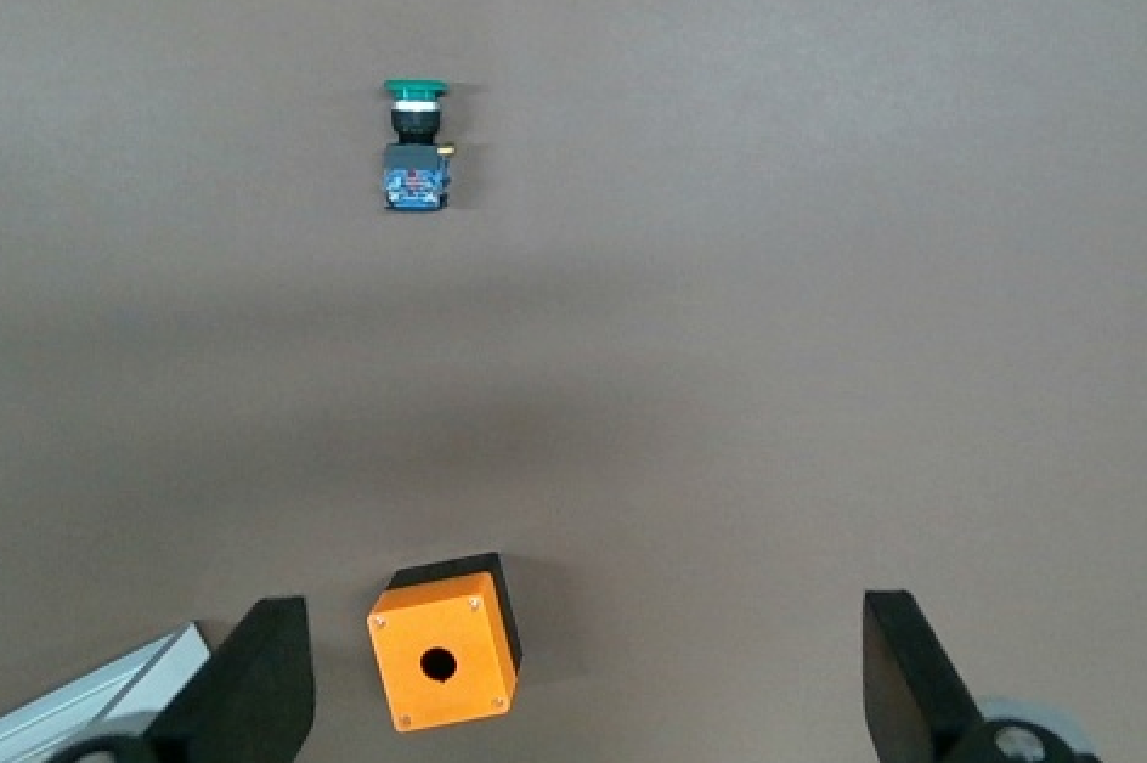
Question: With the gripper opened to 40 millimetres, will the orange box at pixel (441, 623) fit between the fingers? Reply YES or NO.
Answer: NO.

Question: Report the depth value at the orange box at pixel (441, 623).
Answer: 22.2 inches.

